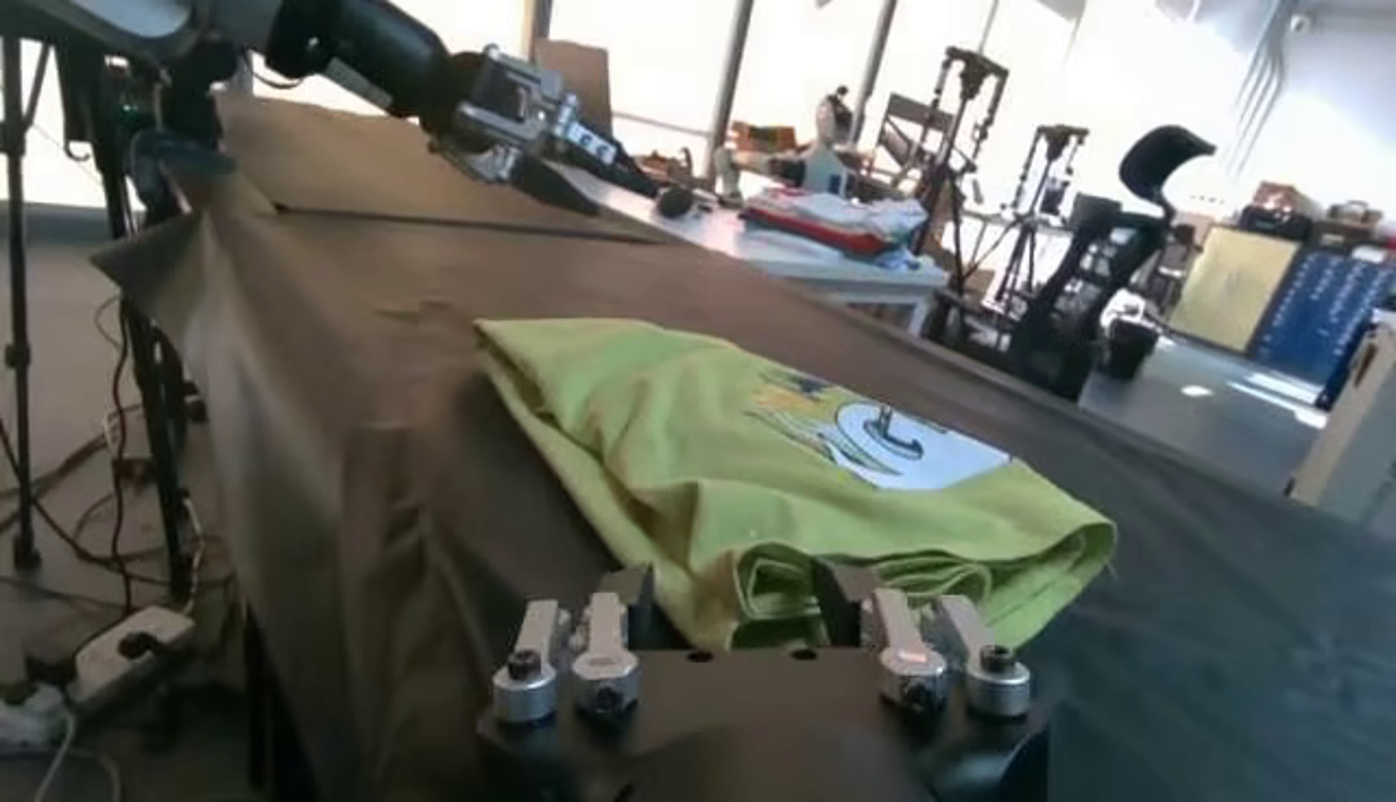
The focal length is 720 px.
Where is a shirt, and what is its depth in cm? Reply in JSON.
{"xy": [764, 471], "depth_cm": 29.6}
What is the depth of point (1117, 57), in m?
6.316
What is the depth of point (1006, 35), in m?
5.646
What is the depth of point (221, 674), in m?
1.113
